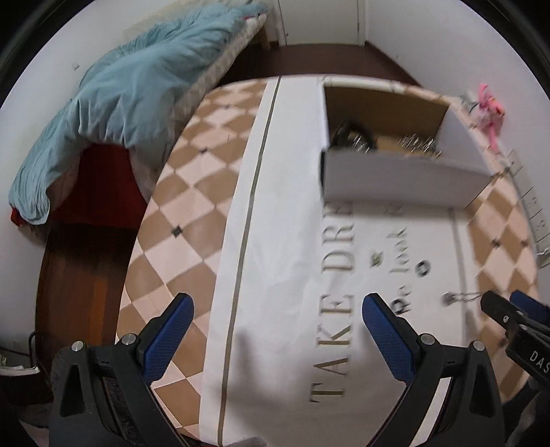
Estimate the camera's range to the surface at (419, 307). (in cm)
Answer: 14.7 cm
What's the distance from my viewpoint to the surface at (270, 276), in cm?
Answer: 18.2 cm
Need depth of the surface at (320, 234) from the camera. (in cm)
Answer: 19.1 cm
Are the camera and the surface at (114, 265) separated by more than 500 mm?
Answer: Yep
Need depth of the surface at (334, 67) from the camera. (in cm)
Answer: 118.7 cm
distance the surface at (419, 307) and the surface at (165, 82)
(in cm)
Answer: 50.9 cm
